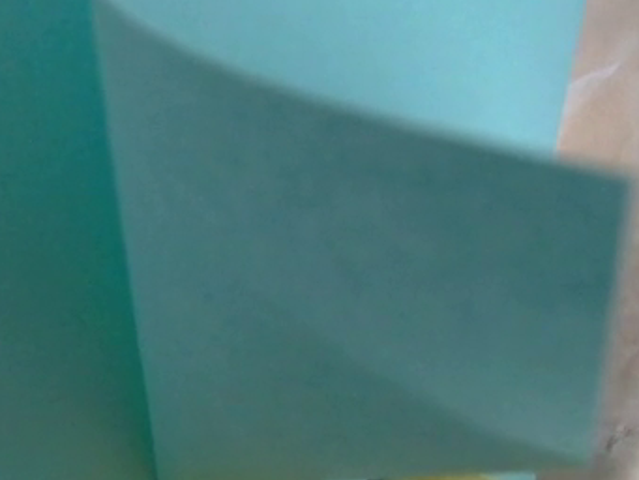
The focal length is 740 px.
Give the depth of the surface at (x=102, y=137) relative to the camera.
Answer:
5.5 centimetres
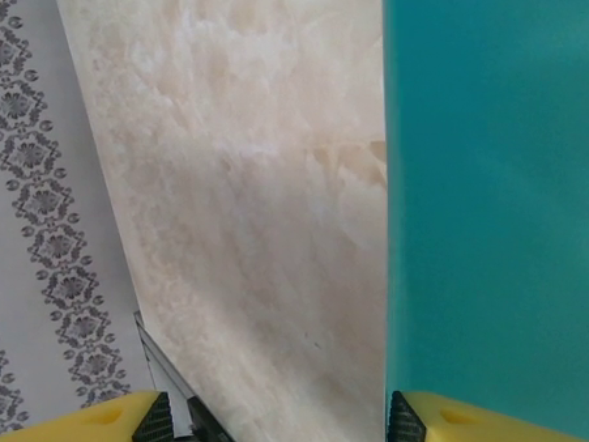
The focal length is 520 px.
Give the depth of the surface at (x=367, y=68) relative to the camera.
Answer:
16.8 centimetres
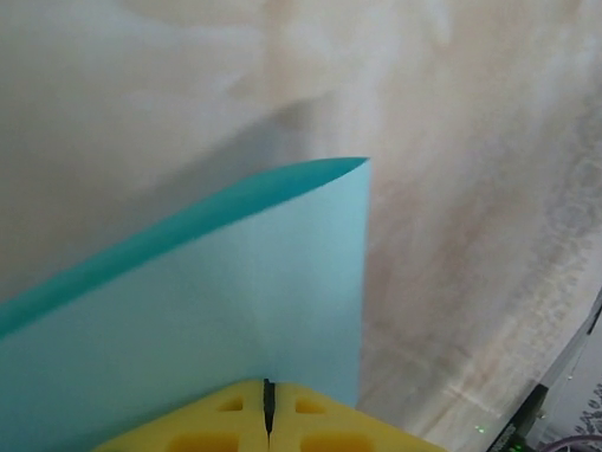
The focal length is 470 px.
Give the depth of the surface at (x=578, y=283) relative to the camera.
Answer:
41.1 centimetres
